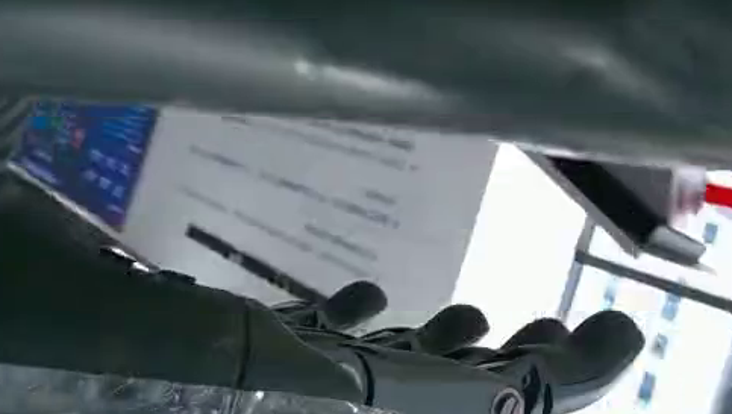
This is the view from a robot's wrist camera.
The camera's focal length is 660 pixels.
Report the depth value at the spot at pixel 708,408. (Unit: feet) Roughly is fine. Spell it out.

Ten feet.

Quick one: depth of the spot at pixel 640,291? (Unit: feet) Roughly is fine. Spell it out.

Eleven feet.

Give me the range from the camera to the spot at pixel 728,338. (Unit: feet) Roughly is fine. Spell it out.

Ten feet.

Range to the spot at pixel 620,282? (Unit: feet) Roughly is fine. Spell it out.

Eleven feet.

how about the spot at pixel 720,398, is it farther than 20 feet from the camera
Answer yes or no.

No.

